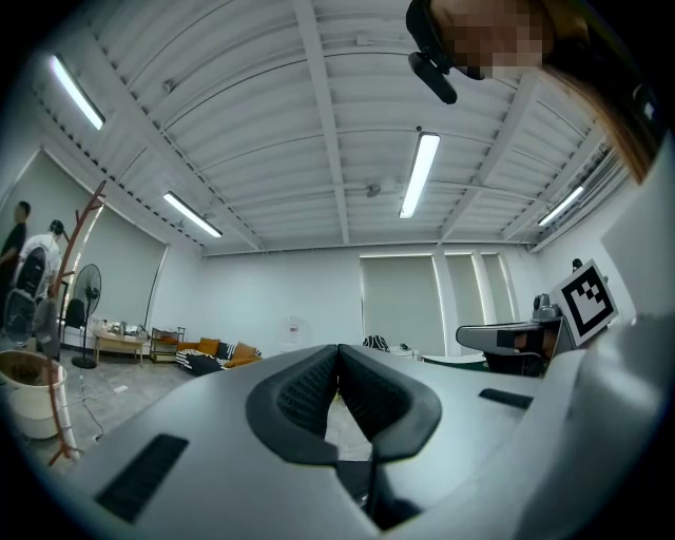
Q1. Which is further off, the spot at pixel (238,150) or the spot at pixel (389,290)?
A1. spot at pixel (389,290)

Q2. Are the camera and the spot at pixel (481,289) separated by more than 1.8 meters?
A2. Yep

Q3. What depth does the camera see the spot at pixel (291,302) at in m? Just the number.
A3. 3.45

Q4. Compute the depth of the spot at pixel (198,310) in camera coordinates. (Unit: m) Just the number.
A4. 3.65

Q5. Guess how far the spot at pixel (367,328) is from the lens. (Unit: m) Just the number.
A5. 3.17

